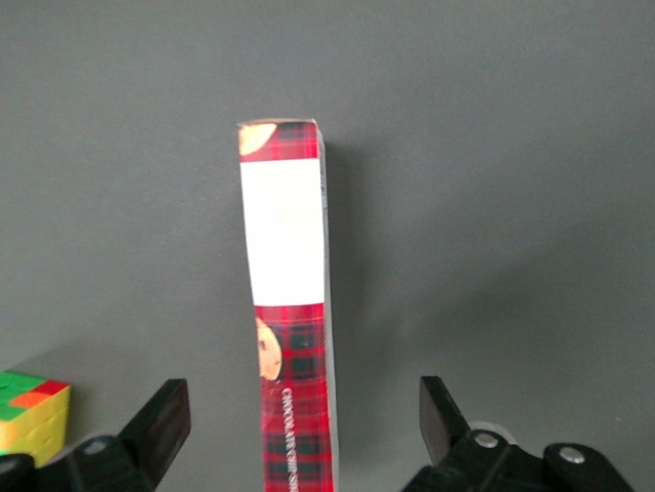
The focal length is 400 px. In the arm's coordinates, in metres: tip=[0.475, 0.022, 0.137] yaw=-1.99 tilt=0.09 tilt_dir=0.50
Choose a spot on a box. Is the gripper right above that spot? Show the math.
Box: pixel (280, 151)
Going straight down, the gripper lands at: (311, 347)
Error right in the image ≈ -0.014 m
Error up in the image ≈ 0.098 m
Image right, in the arm's axes = (cos(yaw), sin(yaw)) = (cos(-1.99), sin(-1.99)) = (-0.407, -0.913)
Image up, in the arm's axes = (-sin(yaw), cos(yaw)) = (0.913, -0.407)
Move = error right · image right + error up · image up = -0.014 · (-0.407, -0.913) + 0.098 · (0.913, -0.407) = (0.095, -0.027) m
Goal = tip + move = (0.475, 0.022) + (0.095, -0.027) = (0.570, -0.005) m
Distance to move = √(0.095² + (-0.027)²) = 0.099 m
Lined up (within 0.02 m)? 0.099 ≥ 0.02, so no
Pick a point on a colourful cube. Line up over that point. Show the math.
Colourful cube: pixel (33, 402)
Going straight down, the gripper lands at: (311, 347)
Error right in the image ≈ -0.205 m
Error up in the image ≈ -0.064 m
Image right, in the arm's axes = (cos(yaw), sin(yaw)) = (cos(-1.99), sin(-1.99)) = (-0.407, -0.913)
Image up, in the arm's axes = (-sin(yaw), cos(yaw)) = (0.913, -0.407)
Move = error right · image right + error up · image up = -0.205 · (-0.407, -0.913) + (-0.064) · (0.913, -0.407) = (0.025, 0.213) m
Goal = tip + move = (0.475, 0.022) + (0.025, 0.213) = (0.500, 0.235) m
Distance to move = √(0.025² + 0.213²) = 0.214 m
Lined up before moving (within 0.02 m)? 0.214 ≥ 0.02, so no
